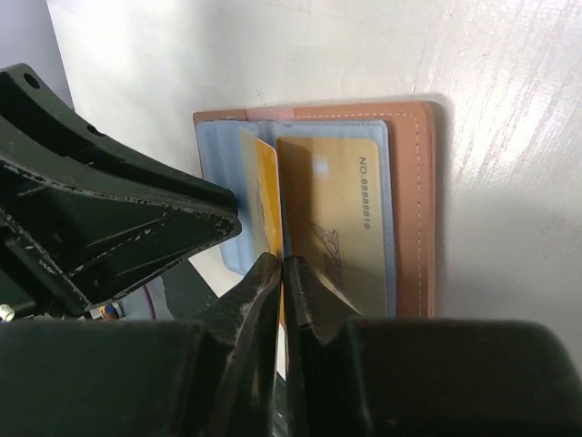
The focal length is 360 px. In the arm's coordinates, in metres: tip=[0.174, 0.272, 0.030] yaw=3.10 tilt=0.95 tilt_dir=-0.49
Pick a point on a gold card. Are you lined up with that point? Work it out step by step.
Gold card: pixel (330, 175)
Where the gripper would land if lowered straight down: (310, 247)
Offset right in the image ≈ 0.008 m
Offset up in the image ≈ 0.036 m
Image right, in the arm's axes = (cos(yaw), sin(yaw)) = (cos(3.10), sin(3.10)) = (-0.999, 0.042)
Image up, in the arm's axes = (-sin(yaw), cos(yaw)) = (-0.042, -0.999)
Move = offset right × image right + offset up × image up = 0.008 × (-0.999, 0.042) + 0.036 × (-0.042, -0.999) = (-0.010, -0.036) m
New position = tip + move = (0.174, 0.272) + (-0.010, -0.036) = (0.164, 0.236) m
Length of the move = √((-0.010)² + (-0.036)²) = 0.037 m
Lined up (within 0.02 m)? 0.037 ≥ 0.02, so no
